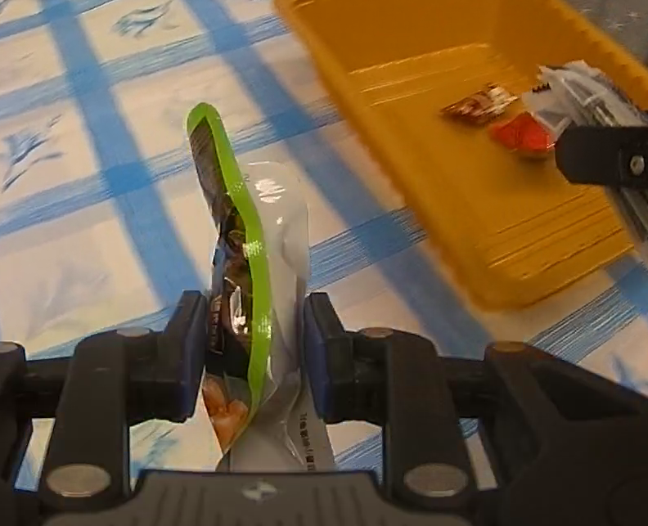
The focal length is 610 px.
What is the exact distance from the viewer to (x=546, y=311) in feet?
1.077

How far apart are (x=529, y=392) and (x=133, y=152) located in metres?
0.343

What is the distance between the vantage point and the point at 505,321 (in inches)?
12.72

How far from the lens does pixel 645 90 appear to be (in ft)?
1.188

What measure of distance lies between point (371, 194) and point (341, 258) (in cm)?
5.2

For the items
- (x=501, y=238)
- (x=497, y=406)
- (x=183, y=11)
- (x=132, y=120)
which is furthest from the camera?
(x=183, y=11)

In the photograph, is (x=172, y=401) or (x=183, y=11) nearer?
(x=172, y=401)

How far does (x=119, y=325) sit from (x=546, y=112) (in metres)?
0.228

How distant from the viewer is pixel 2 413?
79 millimetres

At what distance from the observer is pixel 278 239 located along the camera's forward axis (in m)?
0.145

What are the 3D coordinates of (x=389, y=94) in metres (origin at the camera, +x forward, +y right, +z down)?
(0.428, 0.049, -0.120)

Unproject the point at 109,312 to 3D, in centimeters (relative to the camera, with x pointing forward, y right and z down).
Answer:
(31.1, -11.2, 2.9)

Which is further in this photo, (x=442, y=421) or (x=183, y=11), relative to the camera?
(x=183, y=11)

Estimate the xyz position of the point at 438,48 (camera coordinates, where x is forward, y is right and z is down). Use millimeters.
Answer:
(463, 95, -168)

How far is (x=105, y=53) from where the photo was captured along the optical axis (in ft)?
1.432

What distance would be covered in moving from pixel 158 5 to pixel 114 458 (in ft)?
1.617

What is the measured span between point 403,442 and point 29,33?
499 millimetres

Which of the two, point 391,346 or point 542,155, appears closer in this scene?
point 391,346

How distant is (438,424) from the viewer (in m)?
0.079

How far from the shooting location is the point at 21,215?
34.1 cm

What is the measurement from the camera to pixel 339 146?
39.6cm

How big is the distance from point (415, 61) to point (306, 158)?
13.9 cm

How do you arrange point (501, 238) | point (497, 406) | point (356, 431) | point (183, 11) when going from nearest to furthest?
1. point (497, 406)
2. point (356, 431)
3. point (501, 238)
4. point (183, 11)
